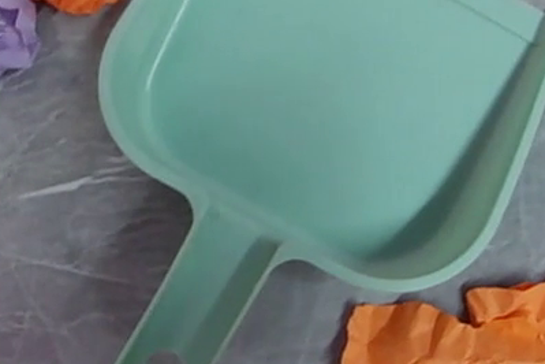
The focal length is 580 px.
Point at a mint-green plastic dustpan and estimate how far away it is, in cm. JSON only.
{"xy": [333, 89], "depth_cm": 20.3}
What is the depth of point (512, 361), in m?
0.167
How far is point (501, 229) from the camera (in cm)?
19.1
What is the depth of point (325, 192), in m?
0.200
